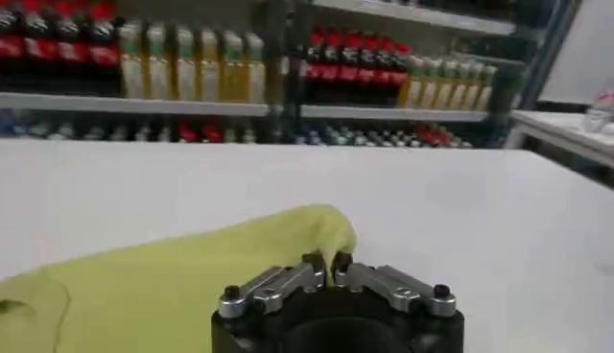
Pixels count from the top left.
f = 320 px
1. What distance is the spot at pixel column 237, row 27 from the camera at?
The distance from the camera to the spot at pixel column 237, row 27 is 119 centimetres.
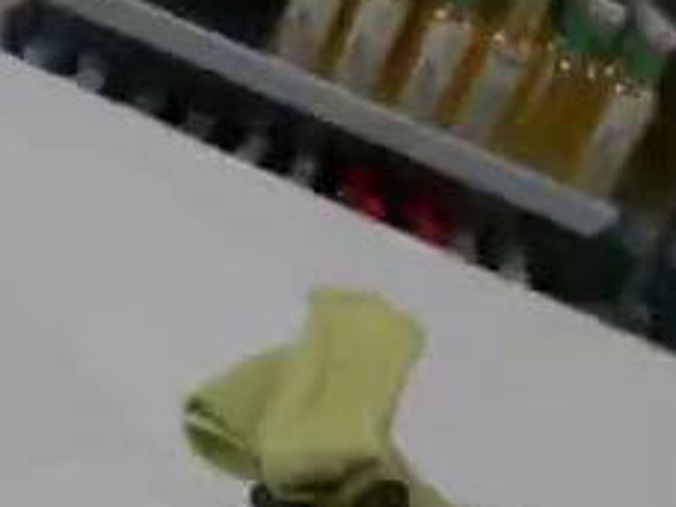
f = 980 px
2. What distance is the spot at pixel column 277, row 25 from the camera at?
The distance from the camera to the spot at pixel column 277, row 25 is 110 centimetres.
